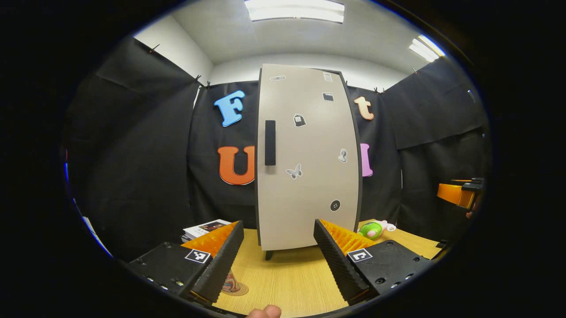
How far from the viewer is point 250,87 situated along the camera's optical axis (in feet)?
3.571

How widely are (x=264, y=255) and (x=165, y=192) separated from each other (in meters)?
0.734

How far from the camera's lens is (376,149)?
0.976m

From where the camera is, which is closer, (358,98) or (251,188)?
(251,188)

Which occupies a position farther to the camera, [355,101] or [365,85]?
[365,85]

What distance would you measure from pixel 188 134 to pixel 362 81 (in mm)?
2009

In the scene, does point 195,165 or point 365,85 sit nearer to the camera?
point 195,165

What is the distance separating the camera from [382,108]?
1.016 metres

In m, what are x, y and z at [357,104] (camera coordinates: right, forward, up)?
(0.668, 1.039, 0.555)

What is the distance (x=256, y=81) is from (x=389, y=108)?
1318 mm

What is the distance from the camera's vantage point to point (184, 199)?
30.84 inches

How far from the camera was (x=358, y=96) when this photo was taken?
41.89 inches

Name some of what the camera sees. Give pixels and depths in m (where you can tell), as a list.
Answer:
- tall beige cabinet [305,176]
- wooden table [287,282]
- green plush toy [371,229]: 0.511 m
- dark handle [269,142]

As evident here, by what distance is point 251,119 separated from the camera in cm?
100.3

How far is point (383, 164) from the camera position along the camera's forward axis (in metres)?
0.948

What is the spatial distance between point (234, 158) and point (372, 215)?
3.913 ft

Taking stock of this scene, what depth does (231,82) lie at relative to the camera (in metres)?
1.096

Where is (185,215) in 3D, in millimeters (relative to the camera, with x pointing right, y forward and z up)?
(-685, 753, -448)
